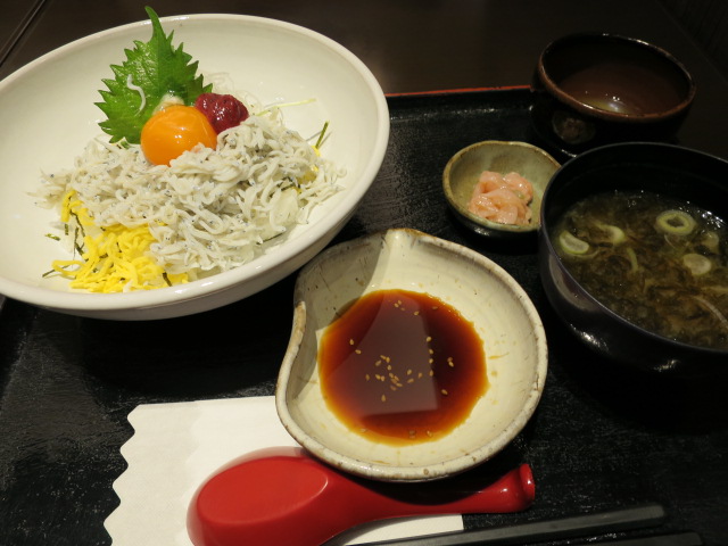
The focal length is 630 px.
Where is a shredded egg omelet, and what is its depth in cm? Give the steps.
Pixel: (110, 256)
Edges: (60, 218), (183, 282)
Span in pixels = √((183 - 60)² + (282 - 218)²) = 139 px
Physical span ≈ 6.9 cm
Depth = focal length · physical span / span in pixels = 630 · 6.9 / 139 = 31.3 cm
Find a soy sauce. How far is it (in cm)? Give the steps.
Pixel: (402, 366)
Edges: (319, 358), (486, 377)
Span in pixels = √((486 - 319)² + (377 - 358)²) = 168 px
Physical span ≈ 8.4 cm
Depth = focal length · physical span / span in pixels = 630 · 8.4 / 168 = 31.5 cm
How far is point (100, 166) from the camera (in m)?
0.338
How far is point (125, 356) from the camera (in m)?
0.315
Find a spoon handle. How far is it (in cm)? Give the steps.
Pixel: (469, 502)
Edges: (372, 510), (535, 489)
Span in pixels = √((535 - 372)² + (510 - 489)²) = 164 px
Physical span ≈ 7.0 cm
Depth = focal length · physical span / span in pixels = 630 · 7.0 / 164 = 26.9 cm
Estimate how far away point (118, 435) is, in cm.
29.0
